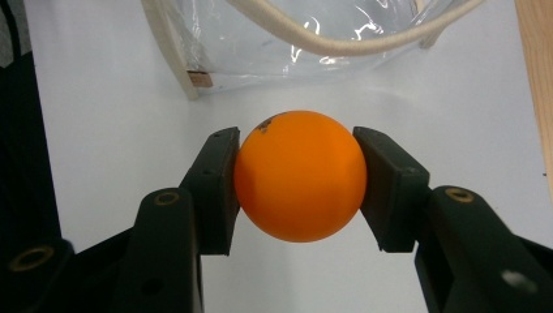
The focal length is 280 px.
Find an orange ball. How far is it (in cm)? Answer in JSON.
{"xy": [300, 167], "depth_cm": 8.3}
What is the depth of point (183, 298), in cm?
4.6
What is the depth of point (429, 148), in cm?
28.1
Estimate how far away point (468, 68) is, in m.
0.279
